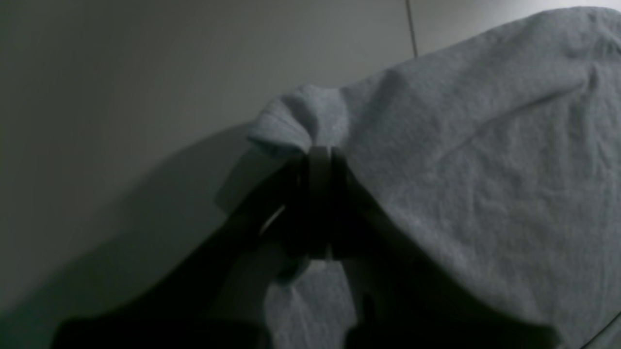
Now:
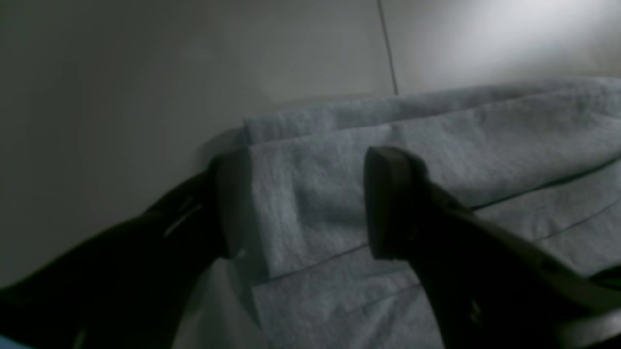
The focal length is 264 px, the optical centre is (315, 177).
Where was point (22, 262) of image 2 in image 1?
out of view
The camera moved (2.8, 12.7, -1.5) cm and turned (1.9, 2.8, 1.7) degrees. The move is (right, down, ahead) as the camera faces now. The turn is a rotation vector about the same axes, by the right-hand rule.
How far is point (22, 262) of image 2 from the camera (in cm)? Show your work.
Match in image 1: out of view, so can't triangulate
Depth by eye ≈ 13.6 cm
